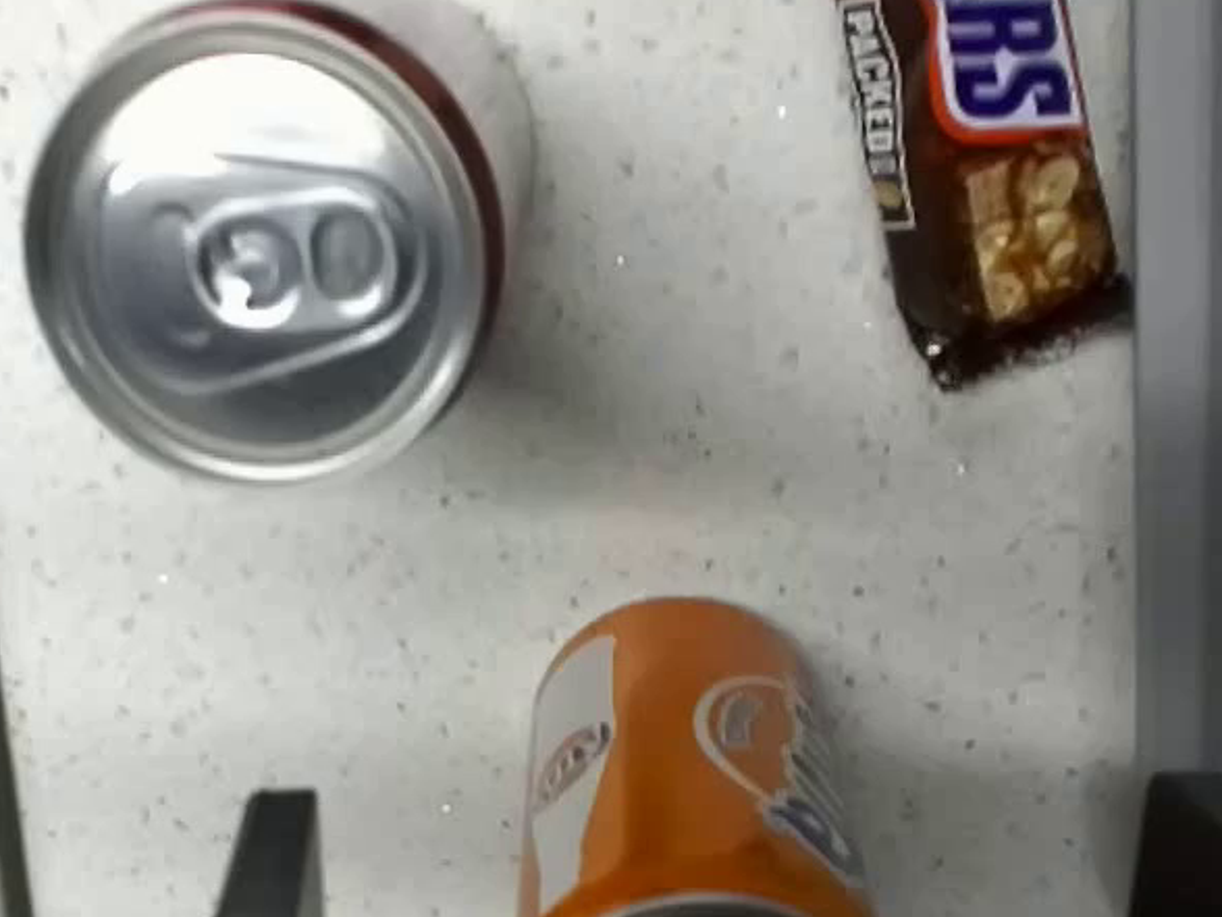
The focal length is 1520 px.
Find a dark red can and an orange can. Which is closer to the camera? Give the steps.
Dark red can: pixel (264, 240), depth ≈ 17.4 cm
Orange can: pixel (701, 770), depth ≈ 23.3 cm
Compare the depths: 17.4 < 23.3
Closer to the camera: dark red can
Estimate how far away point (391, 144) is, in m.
0.168
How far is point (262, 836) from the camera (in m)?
0.145
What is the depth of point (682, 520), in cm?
29.2
